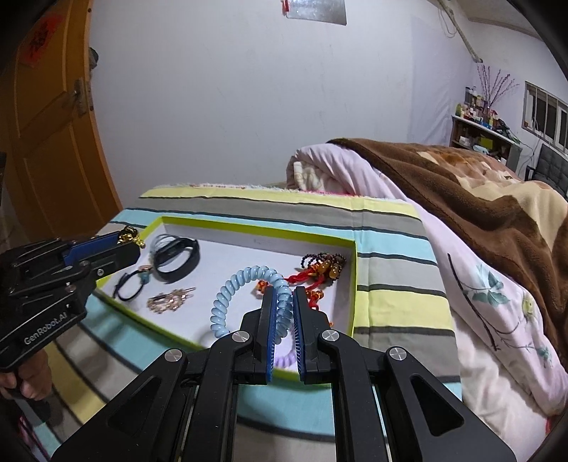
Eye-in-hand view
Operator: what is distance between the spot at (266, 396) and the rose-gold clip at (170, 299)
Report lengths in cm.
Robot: 14.3 cm
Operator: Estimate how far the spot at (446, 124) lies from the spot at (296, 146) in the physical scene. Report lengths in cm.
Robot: 156.0 cm
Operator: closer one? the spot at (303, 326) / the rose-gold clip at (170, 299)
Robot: The spot at (303, 326)
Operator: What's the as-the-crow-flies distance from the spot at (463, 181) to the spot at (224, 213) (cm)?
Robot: 65.4 cm
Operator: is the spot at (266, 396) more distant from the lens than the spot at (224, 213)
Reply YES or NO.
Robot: NO
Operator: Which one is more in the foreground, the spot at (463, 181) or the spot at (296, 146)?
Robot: The spot at (463, 181)
